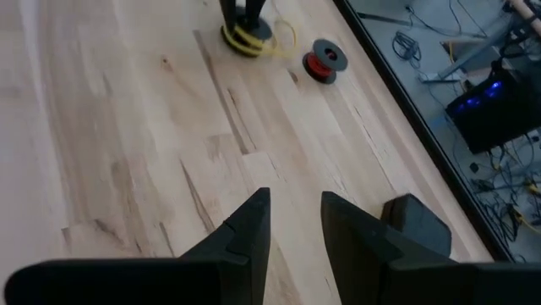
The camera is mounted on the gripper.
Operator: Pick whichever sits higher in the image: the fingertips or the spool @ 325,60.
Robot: the spool @ 325,60
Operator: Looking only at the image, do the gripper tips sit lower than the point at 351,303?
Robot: no
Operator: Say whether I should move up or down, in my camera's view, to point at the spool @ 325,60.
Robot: up
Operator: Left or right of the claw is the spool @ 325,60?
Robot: right
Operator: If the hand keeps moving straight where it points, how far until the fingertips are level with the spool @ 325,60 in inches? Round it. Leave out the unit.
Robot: 14
